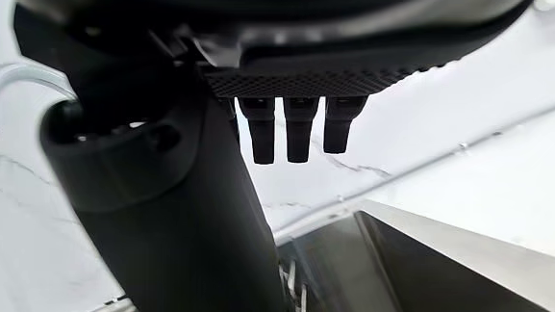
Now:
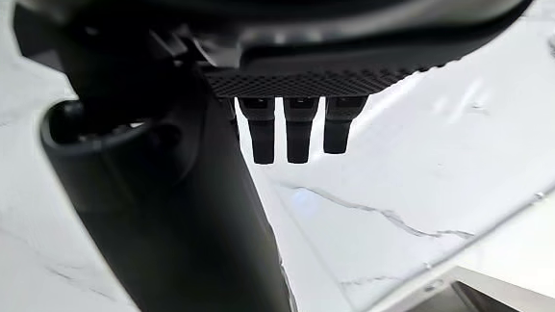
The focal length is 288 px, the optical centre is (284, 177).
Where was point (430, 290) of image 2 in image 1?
[333, 217]
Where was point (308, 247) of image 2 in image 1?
hidden
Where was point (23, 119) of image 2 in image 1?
out of view
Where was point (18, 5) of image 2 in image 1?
on the gripper
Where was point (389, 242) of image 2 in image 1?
[309, 169]
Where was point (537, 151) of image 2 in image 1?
[474, 101]
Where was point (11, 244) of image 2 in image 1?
out of view
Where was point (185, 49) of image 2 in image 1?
on the gripper
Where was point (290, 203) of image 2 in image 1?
hidden
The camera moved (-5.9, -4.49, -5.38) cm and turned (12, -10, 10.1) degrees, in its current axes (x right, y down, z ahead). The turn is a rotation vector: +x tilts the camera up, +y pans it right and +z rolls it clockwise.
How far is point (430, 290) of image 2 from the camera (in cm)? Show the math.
Match in image 1: (333, 217)
Lens distortion: small
Corrected for the turn = (333, 217) rotated by (-12, 10, -10.1) degrees = (404, 270)
Parallax in x = 404 - 430 = -26 px
Pixels from centre = 404 - 284 = 120 px
Depth = (focal length × move right - pixels from centre × move ahead) / parallax = (288 × (-5.9) - 120 × (-5.38)) / (-26) = (-1699.2 - (-645.6)) / (-26) = -1053.6 / (-26) = 40.5 cm
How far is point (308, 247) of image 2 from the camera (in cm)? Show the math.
Match in image 1: hidden, so can't triangulate
Estimated depth ≈ 58.1 cm
